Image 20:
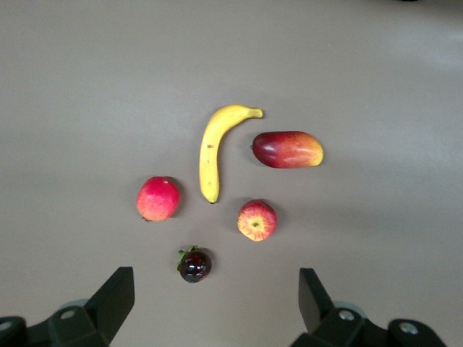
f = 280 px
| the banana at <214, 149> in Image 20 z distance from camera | 49.6 centimetres. |
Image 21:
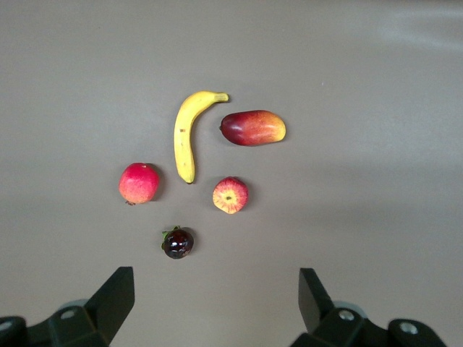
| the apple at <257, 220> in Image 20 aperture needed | 6.8 centimetres. |
